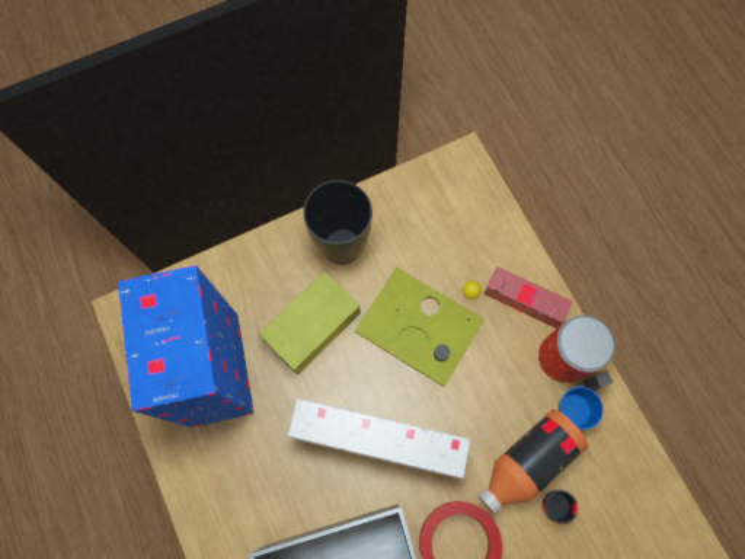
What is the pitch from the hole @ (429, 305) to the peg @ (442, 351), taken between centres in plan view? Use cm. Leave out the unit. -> 7.2
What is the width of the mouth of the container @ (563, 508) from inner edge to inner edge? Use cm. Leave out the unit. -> 3.6
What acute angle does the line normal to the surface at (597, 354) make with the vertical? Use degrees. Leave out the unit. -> 0
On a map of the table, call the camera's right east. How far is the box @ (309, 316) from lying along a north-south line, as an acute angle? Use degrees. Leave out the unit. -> 45
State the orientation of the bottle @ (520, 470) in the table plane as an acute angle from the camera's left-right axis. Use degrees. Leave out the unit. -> 40
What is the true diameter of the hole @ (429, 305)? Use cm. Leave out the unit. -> 2.9
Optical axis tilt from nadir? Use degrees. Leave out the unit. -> 17
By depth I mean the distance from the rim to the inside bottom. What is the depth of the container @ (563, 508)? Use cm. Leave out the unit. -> 2.5
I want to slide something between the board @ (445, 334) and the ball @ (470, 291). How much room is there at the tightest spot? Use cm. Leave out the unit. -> 1.3
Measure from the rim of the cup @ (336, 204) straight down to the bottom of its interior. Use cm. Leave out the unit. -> 13.4
